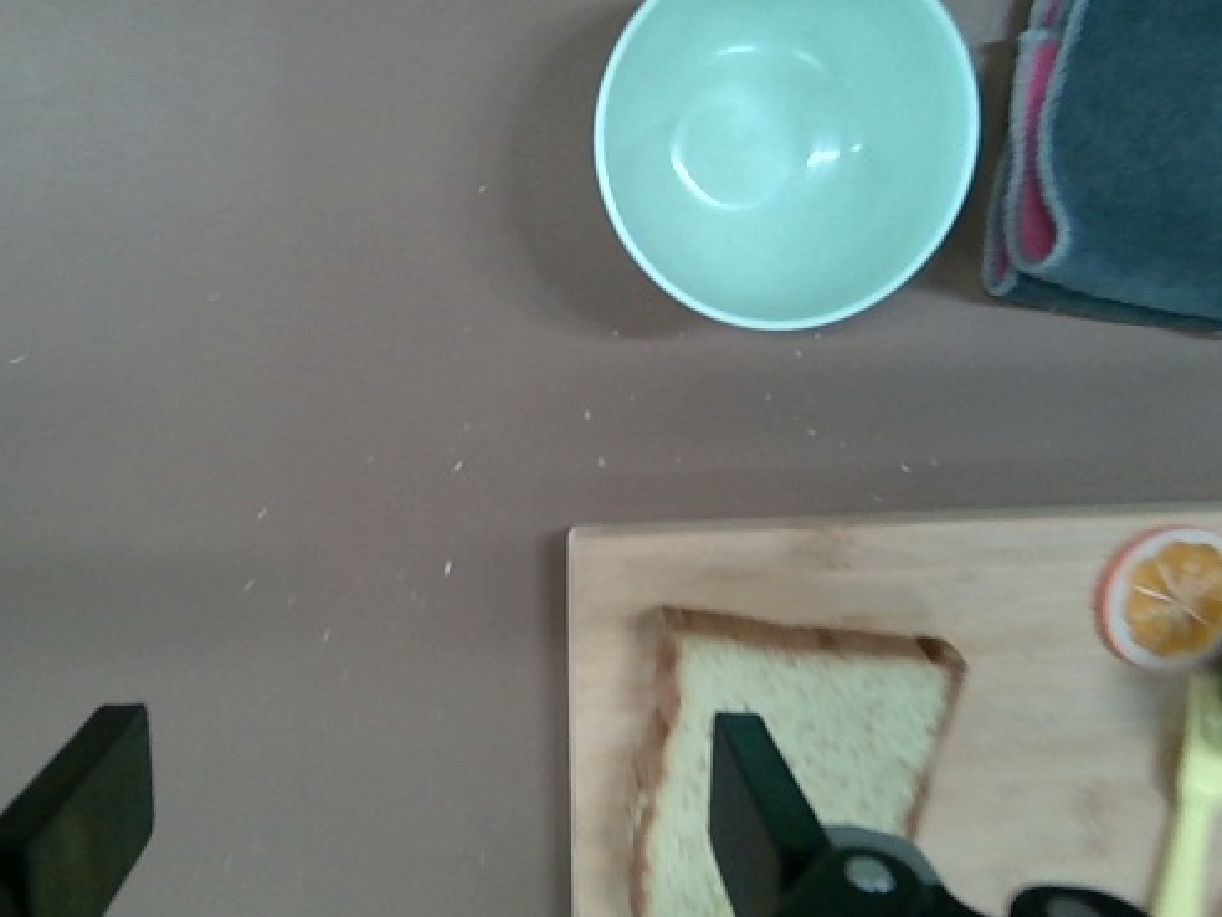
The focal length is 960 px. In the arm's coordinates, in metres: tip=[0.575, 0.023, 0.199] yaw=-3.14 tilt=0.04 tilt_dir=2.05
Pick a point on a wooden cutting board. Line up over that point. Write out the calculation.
Wooden cutting board: at (1051, 784)
Spot straight below the gripper: (459, 460)
Gap right in the image ~ 0.236 m
Gap up in the image ~ -0.135 m
Image right, in the arm's axes = (cos(yaw), sin(yaw)) = (cos(-3.14), sin(-3.14)) = (-1.000, -0.002)
Image up, in the arm's axes = (-sin(yaw), cos(yaw)) = (0.002, -1.000)
Move = gap right * image right + gap up * image up = 0.236 * (-1.000, -0.002) + (-0.135) * (0.002, -1.000) = (-0.236, 0.135) m
Goal = tip + move = (0.575, 0.023) + (-0.236, 0.135) = (0.339, 0.158) m
Length of the move = sqrt((-0.236)**2 + 0.135**2) = 0.272 m
Lined up to begin with (within 0.02 m)? 0.272 >= 0.02, so no
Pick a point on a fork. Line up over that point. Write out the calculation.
Fork: at (1218, 751)
Spot straight below the gripper: (459, 460)
Gap right in the image ~ 0.294 m
Gap up in the image ~ -0.116 m
Image right, in the arm's axes = (cos(yaw), sin(yaw)) = (cos(-3.14), sin(-3.14)) = (-1.000, -0.002)
Image up, in the arm's axes = (-sin(yaw), cos(yaw)) = (0.002, -1.000)
Move = gap right * image right + gap up * image up = 0.294 * (-1.000, -0.002) + (-0.116) * (0.002, -1.000) = (-0.294, 0.115) m
Goal = tip + move = (0.575, 0.023) + (-0.294, 0.115) = (0.281, 0.138) m
Length of the move = sqrt((-0.294)**2 + 0.115**2) = 0.316 m
Lined up to begin with (within 0.02 m)? 0.316 >= 0.02, so no
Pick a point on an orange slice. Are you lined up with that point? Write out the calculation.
Orange slice: at (1173, 597)
Spot straight below the gripper: (459, 460)
Gap right in the image ~ 0.272 m
Gap up in the image ~ -0.053 m
Image right, in the arm's axes = (cos(yaw), sin(yaw)) = (cos(-3.14), sin(-3.14)) = (-1.000, -0.002)
Image up, in the arm's axes = (-sin(yaw), cos(yaw)) = (0.002, -1.000)
Move = gap right * image right + gap up * image up = 0.272 * (-1.000, -0.002) + (-0.053) * (0.002, -1.000) = (-0.272, 0.052) m
Goal = tip + move = (0.575, 0.023) + (-0.272, 0.052) = (0.303, 0.075) m
Length of the move = sqrt((-0.272)**2 + 0.052**2) = 0.277 m
Lined up (within 0.02 m)? 0.277 >= 0.02, so no
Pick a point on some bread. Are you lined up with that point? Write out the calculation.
Bread: at (853, 702)
Spot straight below the gripper: (459, 460)
Gap right in the image ~ 0.145 m
Gap up in the image ~ -0.088 m
Image right, in the arm's axes = (cos(yaw), sin(yaw)) = (cos(-3.14), sin(-3.14)) = (-1.000, -0.002)
Image up, in the arm's axes = (-sin(yaw), cos(yaw)) = (0.002, -1.000)
Move = gap right * image right + gap up * image up = 0.145 * (-1.000, -0.002) + (-0.088) * (0.002, -1.000) = (-0.145, 0.088) m
Goal = tip + move = (0.575, 0.023) + (-0.145, 0.088) = (0.430, 0.111) m
Length of the move = sqrt((-0.145)**2 + 0.088**2) = 0.170 m
Lined up (within 0.02 m)? 0.170 >= 0.02, so no
